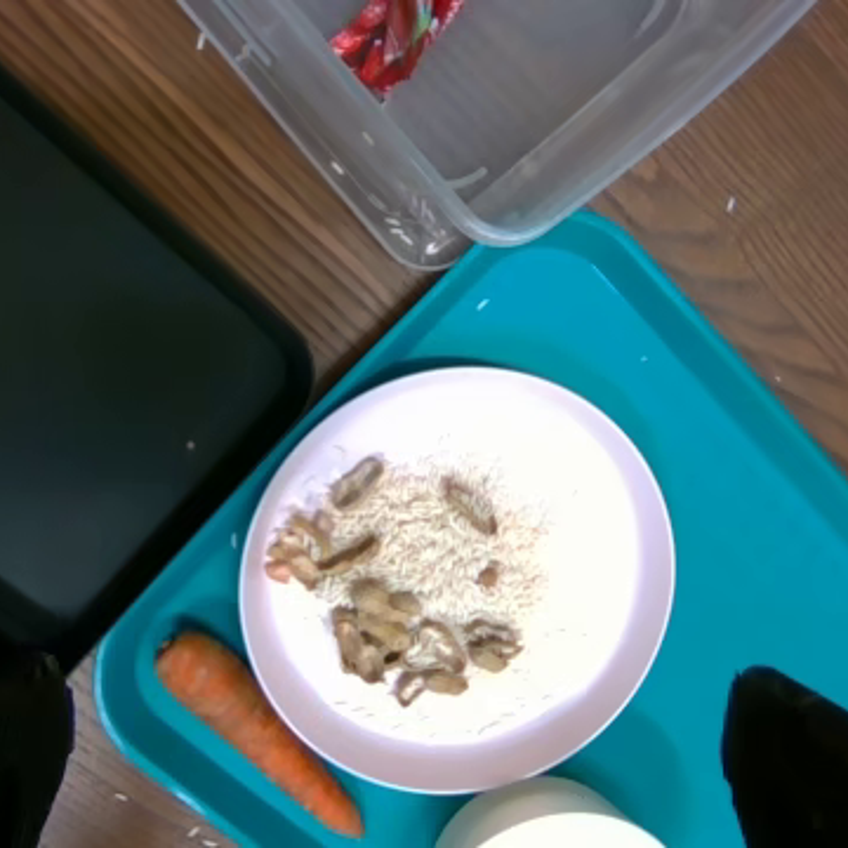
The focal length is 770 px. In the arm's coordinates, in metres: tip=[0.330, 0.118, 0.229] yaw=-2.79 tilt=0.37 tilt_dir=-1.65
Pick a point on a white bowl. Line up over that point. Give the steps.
White bowl: pixel (488, 413)
Where the gripper would land: (310, 444)
Offset right in the picture ≈ 0.077 m
Offset up in the picture ≈ 0.011 m
Picture right, in the arm's axes = (cos(yaw), sin(yaw)) = (cos(-2.79), sin(-2.79)) = (-0.939, -0.344)
Picture up, in the arm's axes = (-sin(yaw), cos(yaw)) = (0.344, -0.939)
Move = offset right * picture right + offset up * picture up = 0.077 * (-0.939, -0.344) + 0.011 * (0.344, -0.939) = (-0.069, -0.037) m
Goal = tip + move = (0.330, 0.118) + (-0.069, -0.037) = (0.261, 0.081) m
Length of the move = sqrt((-0.069)^2 + (-0.037)^2) = 0.078 m
Lined up before moving (within 0.02 m)? 0.078 >= 0.02, so no
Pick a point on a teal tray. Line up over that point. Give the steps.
Teal tray: pixel (809, 599)
Where the gripper would land: (310, 444)
Offset right in the picture ≈ 0.241 m
Offset up in the picture ≈ -0.081 m
Picture right, in the arm's axes = (cos(yaw), sin(yaw)) = (cos(-2.79), sin(-2.79)) = (-0.939, -0.344)
Picture up, in the arm's axes = (-sin(yaw), cos(yaw)) = (0.344, -0.939)
Move = offset right * picture right + offset up * picture up = 0.241 * (-0.939, -0.344) + (-0.081) * (0.344, -0.939) = (-0.254, -0.007) m
Goal = tip + move = (0.330, 0.118) + (-0.254, -0.007) = (0.076, 0.111) m
Length of the move = sqrt((-0.254)^2 + (-0.007)^2) = 0.254 m
Lined up before moving (within 0.02 m)? 0.254 >= 0.02, so no
